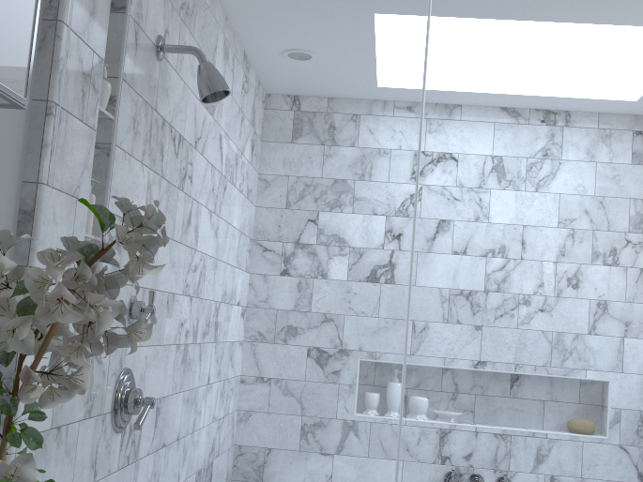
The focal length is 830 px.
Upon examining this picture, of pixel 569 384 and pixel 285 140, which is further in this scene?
pixel 285 140

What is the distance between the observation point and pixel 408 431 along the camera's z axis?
551cm

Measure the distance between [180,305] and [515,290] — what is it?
2.37 m

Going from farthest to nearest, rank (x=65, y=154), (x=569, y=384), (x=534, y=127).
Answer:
(x=534, y=127), (x=569, y=384), (x=65, y=154)

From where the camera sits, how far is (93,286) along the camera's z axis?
1143mm

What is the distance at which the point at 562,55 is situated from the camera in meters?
6.58

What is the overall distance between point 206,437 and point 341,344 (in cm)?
121

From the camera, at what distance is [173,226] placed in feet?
17.8

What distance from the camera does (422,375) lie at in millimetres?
5796

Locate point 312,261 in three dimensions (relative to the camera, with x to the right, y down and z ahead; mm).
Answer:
(-71, 153, 6318)

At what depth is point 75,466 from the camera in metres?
4.22

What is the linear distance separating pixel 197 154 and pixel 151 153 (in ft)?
1.47

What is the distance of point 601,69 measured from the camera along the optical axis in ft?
21.2

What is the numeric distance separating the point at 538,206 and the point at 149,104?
2.92 m

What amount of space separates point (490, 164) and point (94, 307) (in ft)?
18.5

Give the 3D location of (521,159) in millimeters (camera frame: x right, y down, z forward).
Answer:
(1544, -627, 6433)

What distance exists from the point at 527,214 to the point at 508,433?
5.56 feet

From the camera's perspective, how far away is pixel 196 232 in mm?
5625

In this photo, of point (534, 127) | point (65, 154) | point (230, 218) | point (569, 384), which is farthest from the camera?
point (534, 127)

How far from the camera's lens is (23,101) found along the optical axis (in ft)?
4.53

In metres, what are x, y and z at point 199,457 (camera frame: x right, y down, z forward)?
(-0.75, 1.33, 5.12)

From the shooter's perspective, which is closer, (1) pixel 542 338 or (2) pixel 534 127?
(1) pixel 542 338

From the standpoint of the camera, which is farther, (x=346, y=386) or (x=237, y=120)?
(x=237, y=120)
